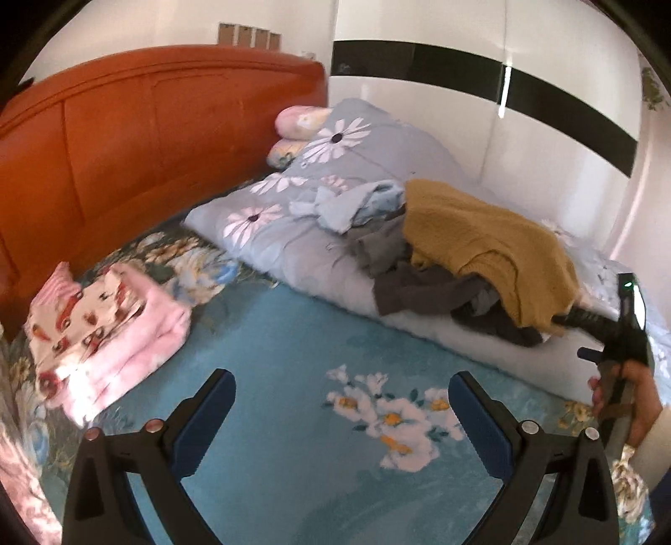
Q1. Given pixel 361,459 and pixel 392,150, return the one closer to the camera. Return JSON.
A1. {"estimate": "pixel 361,459"}

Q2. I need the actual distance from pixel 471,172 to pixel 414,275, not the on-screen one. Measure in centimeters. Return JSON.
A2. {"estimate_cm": 128.3}

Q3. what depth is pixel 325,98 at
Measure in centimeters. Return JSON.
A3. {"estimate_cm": 112.1}

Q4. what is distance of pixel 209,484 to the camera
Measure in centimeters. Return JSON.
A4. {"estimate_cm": 21.5}

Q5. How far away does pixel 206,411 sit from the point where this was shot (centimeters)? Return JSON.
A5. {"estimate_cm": 7.7}

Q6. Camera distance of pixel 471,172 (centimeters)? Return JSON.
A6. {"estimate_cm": 125.2}

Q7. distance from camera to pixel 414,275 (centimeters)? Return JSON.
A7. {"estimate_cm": 39.5}

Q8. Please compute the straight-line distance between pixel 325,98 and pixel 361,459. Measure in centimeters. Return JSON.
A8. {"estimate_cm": 155.0}

